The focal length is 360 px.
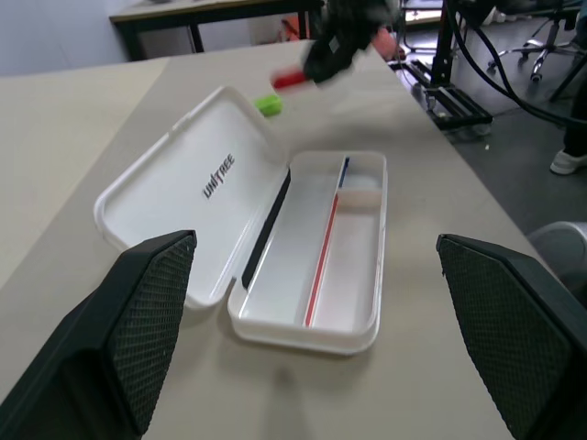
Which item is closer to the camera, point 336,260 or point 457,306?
point 457,306

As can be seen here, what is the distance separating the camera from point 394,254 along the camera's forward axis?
0.242 m

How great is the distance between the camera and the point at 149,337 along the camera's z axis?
7.0 centimetres

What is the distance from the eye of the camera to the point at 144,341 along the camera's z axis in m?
0.068

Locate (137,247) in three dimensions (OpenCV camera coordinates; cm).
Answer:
(-3.5, 0.6, 8.1)

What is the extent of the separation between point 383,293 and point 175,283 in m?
0.158

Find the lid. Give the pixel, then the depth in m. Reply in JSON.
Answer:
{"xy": [219, 177], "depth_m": 0.251}

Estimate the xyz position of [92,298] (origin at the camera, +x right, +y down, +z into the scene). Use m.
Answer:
(-0.036, 0.014, 0.065)

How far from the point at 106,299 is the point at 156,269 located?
1.3 centimetres

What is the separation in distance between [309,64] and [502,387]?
33.0 cm

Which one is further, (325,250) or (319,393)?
(325,250)

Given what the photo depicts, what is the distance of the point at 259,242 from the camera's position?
253mm

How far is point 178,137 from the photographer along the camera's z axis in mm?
228

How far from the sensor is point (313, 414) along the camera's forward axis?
16.8 cm

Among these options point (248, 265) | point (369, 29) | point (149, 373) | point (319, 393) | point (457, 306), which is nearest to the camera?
point (149, 373)

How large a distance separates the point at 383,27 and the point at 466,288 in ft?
1.006

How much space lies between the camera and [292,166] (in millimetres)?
341

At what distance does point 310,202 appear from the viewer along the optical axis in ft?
0.957
